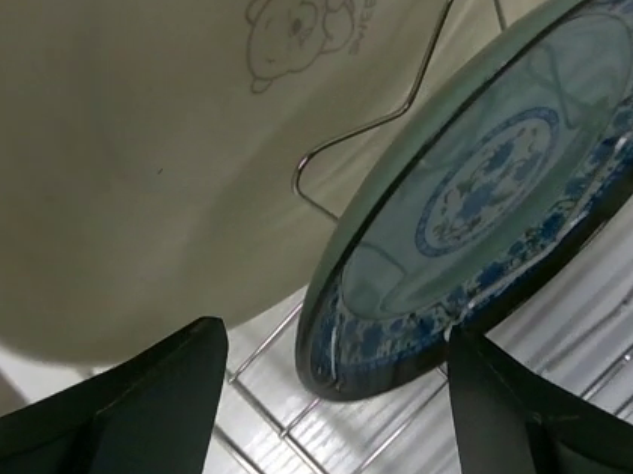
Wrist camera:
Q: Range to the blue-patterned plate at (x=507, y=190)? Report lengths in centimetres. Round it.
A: 17cm
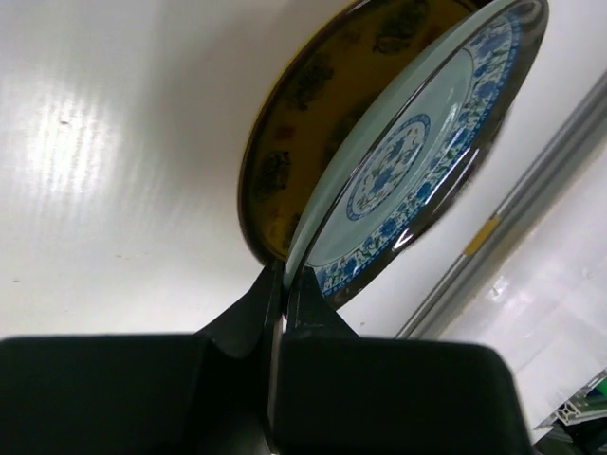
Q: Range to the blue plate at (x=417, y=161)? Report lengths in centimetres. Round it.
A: 17cm
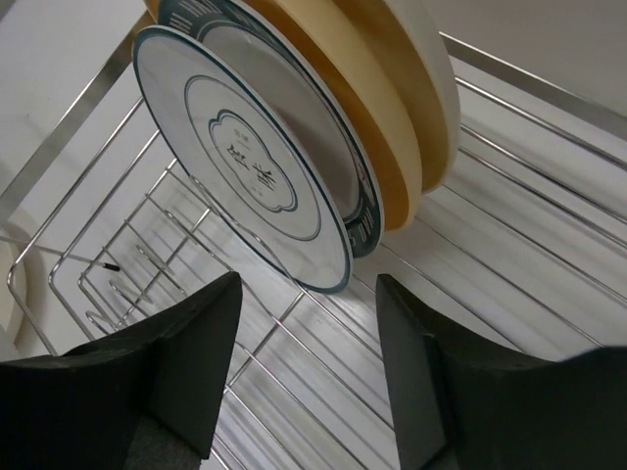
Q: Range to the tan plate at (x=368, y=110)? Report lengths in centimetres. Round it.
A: 14cm
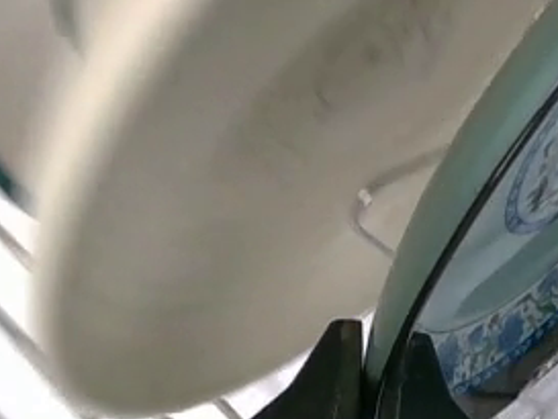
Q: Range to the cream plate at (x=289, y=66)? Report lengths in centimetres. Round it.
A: 16cm
